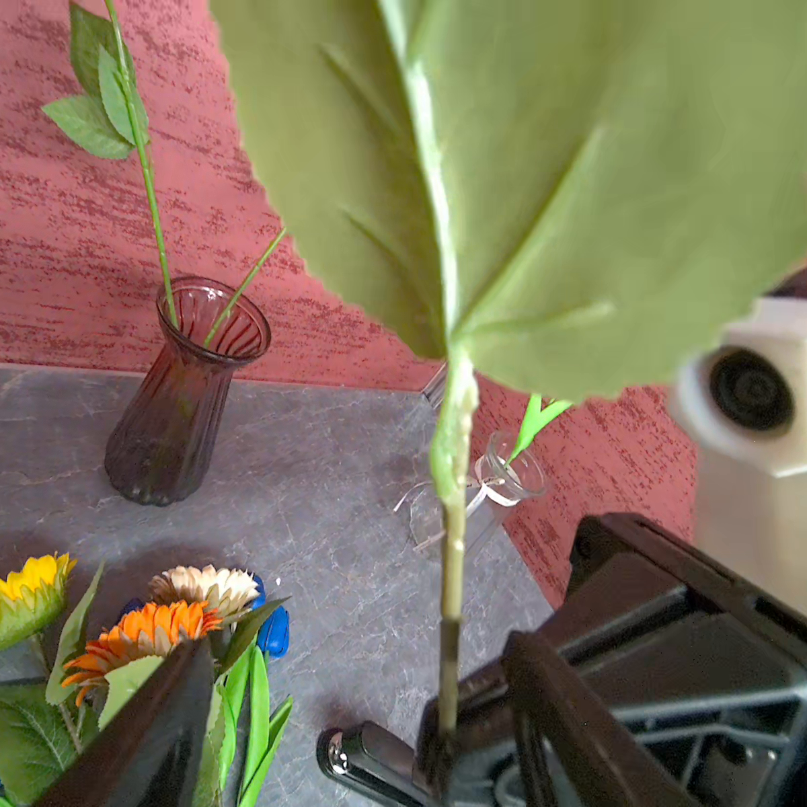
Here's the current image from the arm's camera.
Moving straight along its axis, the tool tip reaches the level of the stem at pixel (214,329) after 31.4 cm.
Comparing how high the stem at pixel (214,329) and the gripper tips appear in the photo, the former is higher.
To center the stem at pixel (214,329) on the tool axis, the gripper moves 12.5 cm to the left and 3.8 cm down.
